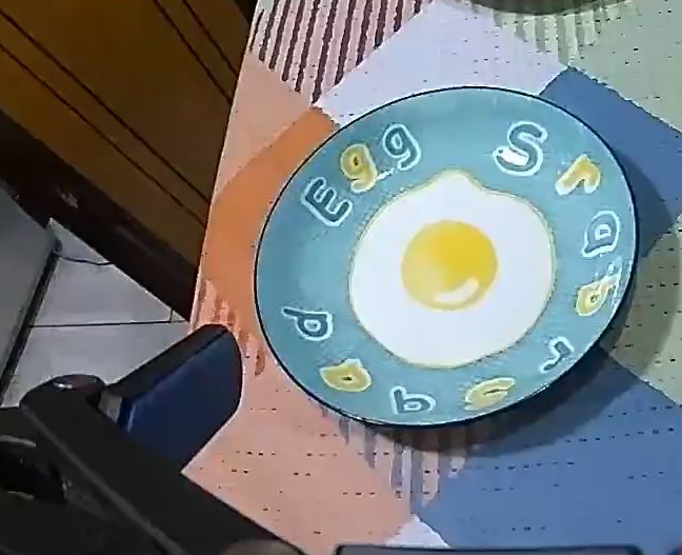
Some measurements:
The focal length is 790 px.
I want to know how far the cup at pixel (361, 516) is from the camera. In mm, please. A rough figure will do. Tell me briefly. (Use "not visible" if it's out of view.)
not visible

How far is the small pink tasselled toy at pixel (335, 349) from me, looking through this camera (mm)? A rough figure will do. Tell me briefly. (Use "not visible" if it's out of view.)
not visible

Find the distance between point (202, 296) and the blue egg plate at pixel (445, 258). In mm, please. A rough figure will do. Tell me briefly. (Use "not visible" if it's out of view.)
Straight line: 154 mm.

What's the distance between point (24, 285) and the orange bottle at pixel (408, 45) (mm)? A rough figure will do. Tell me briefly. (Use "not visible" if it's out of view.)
not visible

